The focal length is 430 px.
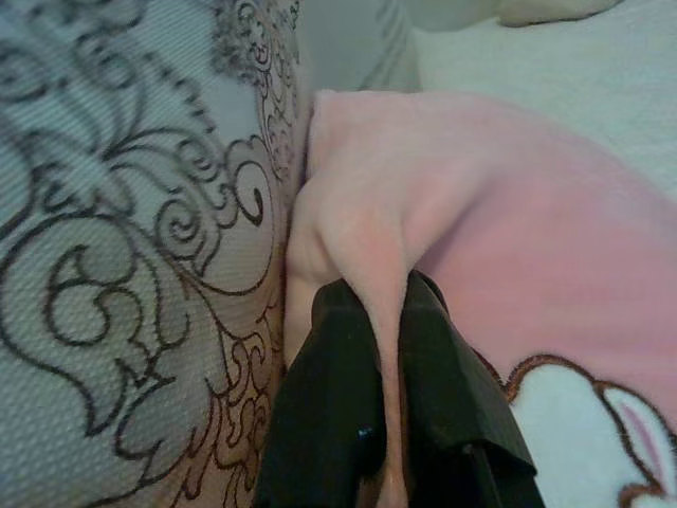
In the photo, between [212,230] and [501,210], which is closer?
[212,230]

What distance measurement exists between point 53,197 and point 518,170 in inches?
4.64

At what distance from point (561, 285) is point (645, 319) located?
2.0 cm

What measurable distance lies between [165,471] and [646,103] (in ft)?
2.136

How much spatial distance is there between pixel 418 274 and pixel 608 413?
0.158 feet

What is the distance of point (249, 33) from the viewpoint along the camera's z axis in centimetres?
13.2

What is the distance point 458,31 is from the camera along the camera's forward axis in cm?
93.9

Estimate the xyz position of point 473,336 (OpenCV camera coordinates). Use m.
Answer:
(0.031, 0.019, 0.102)

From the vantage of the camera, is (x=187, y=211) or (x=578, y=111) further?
(x=578, y=111)

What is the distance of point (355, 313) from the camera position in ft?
0.244

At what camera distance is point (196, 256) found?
9.0 centimetres

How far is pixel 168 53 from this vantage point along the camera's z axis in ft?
0.318

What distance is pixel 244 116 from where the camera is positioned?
119mm

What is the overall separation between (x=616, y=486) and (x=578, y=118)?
571 millimetres

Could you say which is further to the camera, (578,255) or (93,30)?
(578,255)

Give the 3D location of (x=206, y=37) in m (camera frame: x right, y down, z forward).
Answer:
(-0.035, -0.056, 0.110)

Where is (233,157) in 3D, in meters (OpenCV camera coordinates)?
(-0.027, -0.025, 0.109)

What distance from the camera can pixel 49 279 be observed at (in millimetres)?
66

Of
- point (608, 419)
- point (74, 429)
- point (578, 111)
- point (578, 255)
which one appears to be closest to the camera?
point (74, 429)

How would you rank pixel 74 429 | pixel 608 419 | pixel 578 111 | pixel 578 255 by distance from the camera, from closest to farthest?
pixel 74 429 → pixel 608 419 → pixel 578 255 → pixel 578 111

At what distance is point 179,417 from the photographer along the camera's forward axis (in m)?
0.079

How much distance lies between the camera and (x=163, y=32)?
9.7 cm
